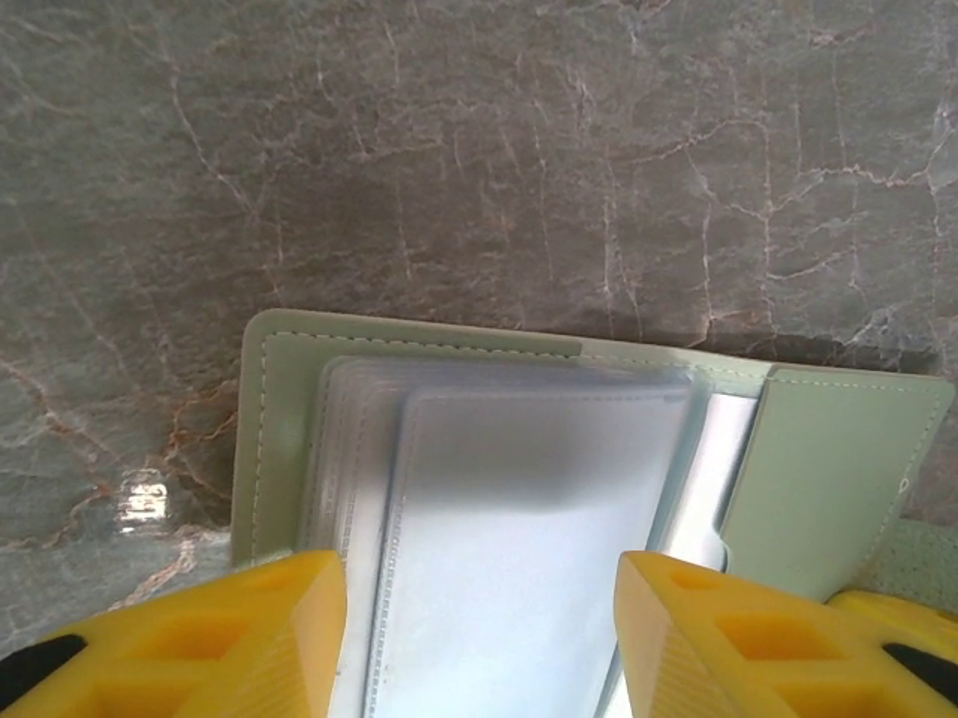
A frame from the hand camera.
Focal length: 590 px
Distance, please: fingertips to the sage-green card holder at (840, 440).
[a] 9.6 centimeters [b] 5.6 centimeters
a
